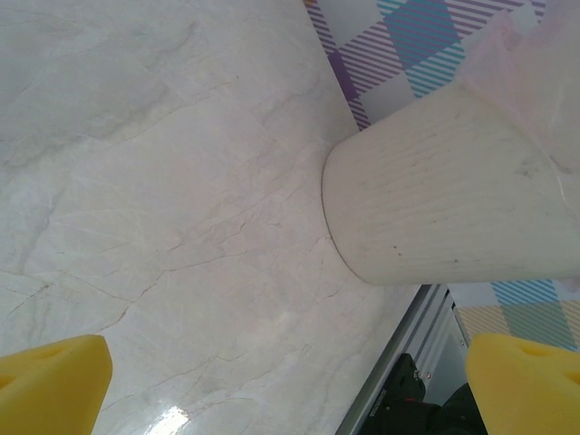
- Taking depth into account, what's the distance between point (218, 154) and point (448, 243) in centimetres? Round it. Return JSON.
- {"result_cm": 24}
- I'd like to know which is nearer the camera: point (412, 327) or point (448, 243). Return JSON.
- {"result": "point (448, 243)"}
- How far apart, point to point, are point (125, 316) and point (412, 327) in centimetres? Round it. Return JSON.
- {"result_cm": 43}
- Between point (36, 154) and point (91, 94), how far is it in centimetres? Round it. Return JSON.
- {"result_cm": 7}
- depth check: point (36, 154) vs point (218, 154), which is farther
Return JSON.
- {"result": "point (218, 154)"}
- Which is nearer to us in this shot, point (91, 94) or point (457, 420)? Return JSON.
- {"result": "point (91, 94)"}
- Could you estimate how far point (125, 316) is from the camera in centimetres? Round it. Return JSON.
- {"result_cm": 26}
